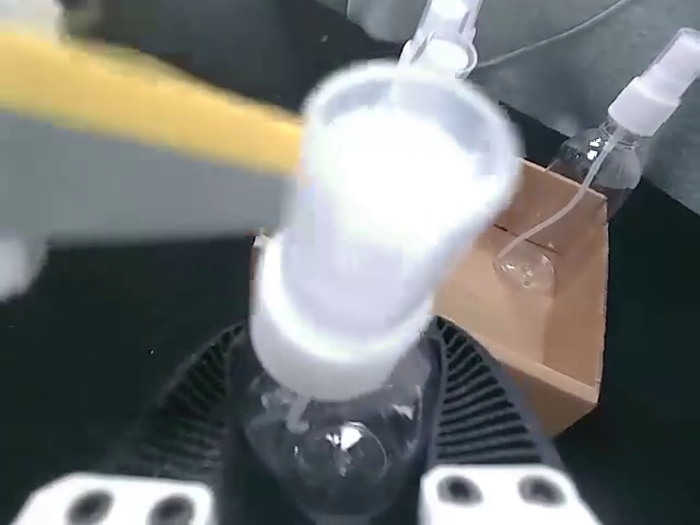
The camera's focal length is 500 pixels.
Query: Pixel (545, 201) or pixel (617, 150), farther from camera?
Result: Pixel (545, 201).
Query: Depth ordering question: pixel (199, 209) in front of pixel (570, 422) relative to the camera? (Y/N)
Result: Y.
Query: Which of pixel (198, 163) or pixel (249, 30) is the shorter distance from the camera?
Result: Pixel (198, 163).
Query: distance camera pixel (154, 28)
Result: Approximately 16.8 in.
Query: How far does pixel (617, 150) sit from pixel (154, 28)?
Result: Approximately 14.8 in.
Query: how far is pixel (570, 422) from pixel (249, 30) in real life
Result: Approximately 16.3 in.
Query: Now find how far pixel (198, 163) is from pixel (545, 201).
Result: Approximately 10.2 in.
